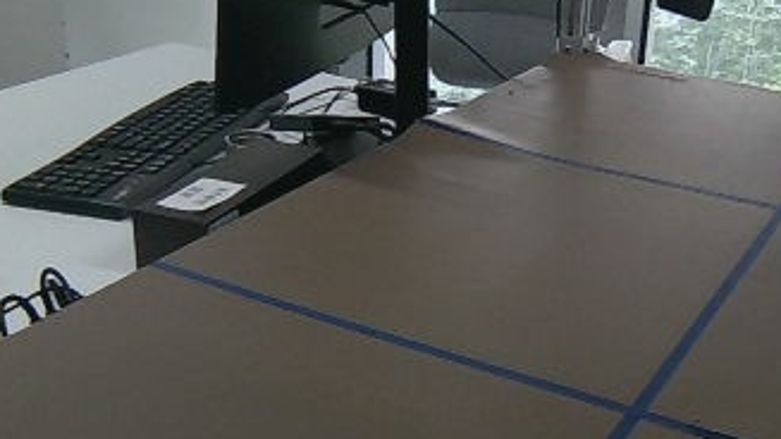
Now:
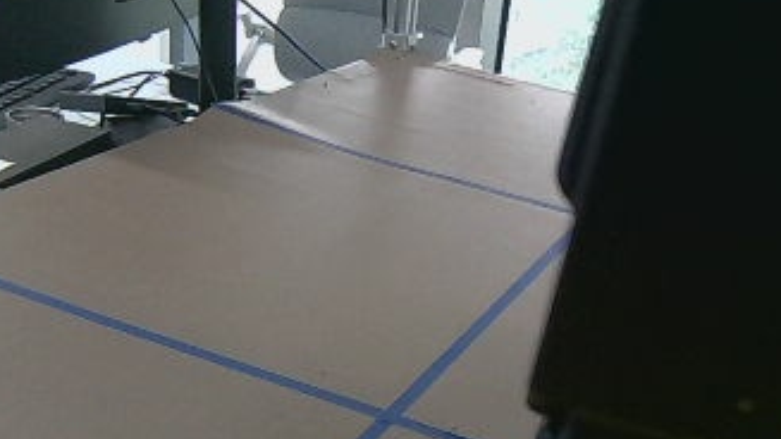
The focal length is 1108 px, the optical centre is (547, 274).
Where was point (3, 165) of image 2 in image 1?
[238, 188]
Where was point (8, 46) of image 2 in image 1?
[237, 77]
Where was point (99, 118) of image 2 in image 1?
[302, 136]
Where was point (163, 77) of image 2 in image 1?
[352, 93]
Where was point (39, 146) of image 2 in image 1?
[263, 167]
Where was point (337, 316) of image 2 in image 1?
[569, 318]
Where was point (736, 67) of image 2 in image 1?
moved
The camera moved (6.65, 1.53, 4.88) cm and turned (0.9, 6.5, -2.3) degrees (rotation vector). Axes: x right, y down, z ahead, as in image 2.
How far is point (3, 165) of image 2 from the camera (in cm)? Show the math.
Match in image 1: (238, 188)
Lens distortion: small
Without the rotation = (238, 188) rotated by (-0.9, -6.5, 2.3) degrees = (102, 187)
Shift in x = 102 - 3 = 99 px
Pixels from centre = 102 - 547 = -445 px
Depth = (focal length * move right - pixels from centre * move ahead) / shift = (1108 * 6.65 - (-445) * 4.88) / 99 = (7368.2 - (-2171.6)) / 99 = 9539.8 / 99 = 96.4 cm
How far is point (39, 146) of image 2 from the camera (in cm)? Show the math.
Match in image 1: (263, 167)
Lens distortion: small
Without the rotation = (263, 167) rotated by (-0.9, -6.5, 2.3) degrees = (129, 167)
Shift in x = 129 - 39 = 90 px
Pixels from centre = 129 - 547 = -418 px
Depth = (focal length * move right - pixels from centre * move ahead) / shift = (1108 * 6.65 - (-418) * 4.88) / 90 = (7368.2 - (-2039.84)) / 90 = 9408.04 / 90 = 104.5 cm
